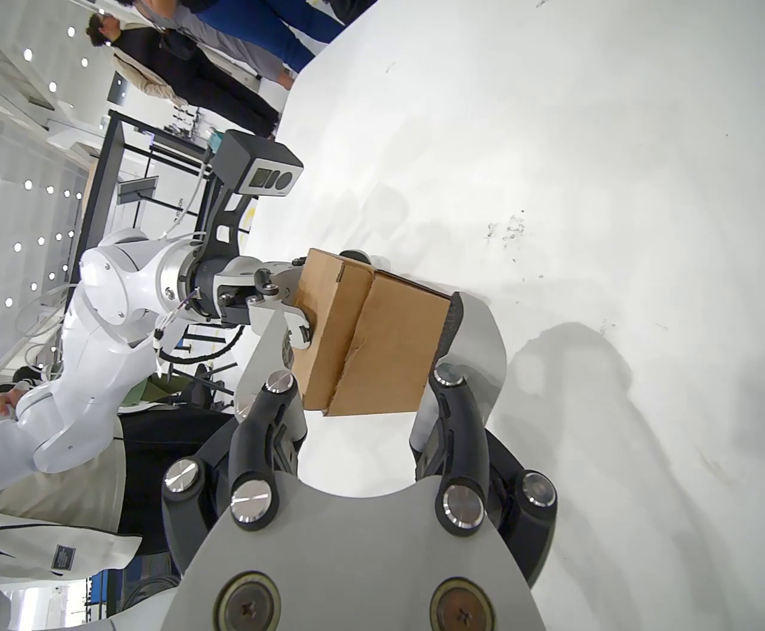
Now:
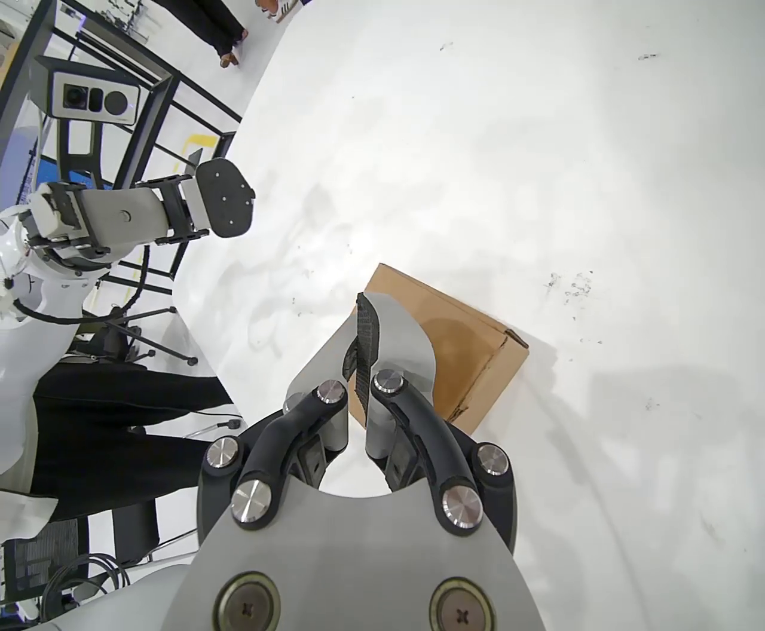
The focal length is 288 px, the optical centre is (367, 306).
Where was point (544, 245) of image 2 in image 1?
[479, 201]
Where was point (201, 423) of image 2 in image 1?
hidden
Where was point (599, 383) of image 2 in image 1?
[546, 318]
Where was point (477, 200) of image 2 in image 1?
[423, 182]
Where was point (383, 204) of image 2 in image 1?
[357, 212]
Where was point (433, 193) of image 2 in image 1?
[391, 189]
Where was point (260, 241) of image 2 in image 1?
hidden
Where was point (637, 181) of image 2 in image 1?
[550, 111]
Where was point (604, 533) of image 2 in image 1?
[581, 490]
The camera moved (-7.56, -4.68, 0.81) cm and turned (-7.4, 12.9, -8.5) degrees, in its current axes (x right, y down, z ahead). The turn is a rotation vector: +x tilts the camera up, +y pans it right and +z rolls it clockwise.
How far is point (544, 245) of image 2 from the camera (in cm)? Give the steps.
In image 1: (479, 201)
Lens distortion: too large to triangulate
Estimated depth ≈ 18.8 cm
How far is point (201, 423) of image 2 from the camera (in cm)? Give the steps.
In image 1: hidden, so can't triangulate
Estimated depth ≈ 151.1 cm
